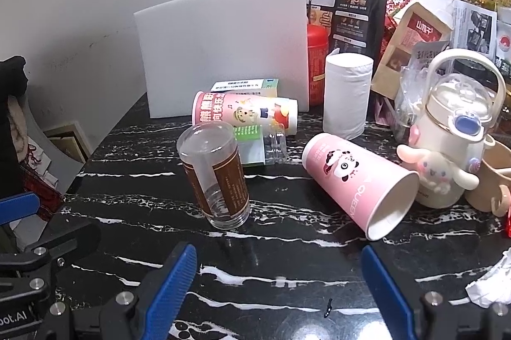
Tell me if the pink paper cup at pixel (376, 190) would slide into a 2 inches opening without touching the sides.
Answer: no
Tell me the distance from the viewpoint to the cream kettle-shaped bottle at pixel (448, 141). Tell me briefly.
Answer: 9.0 inches or so.
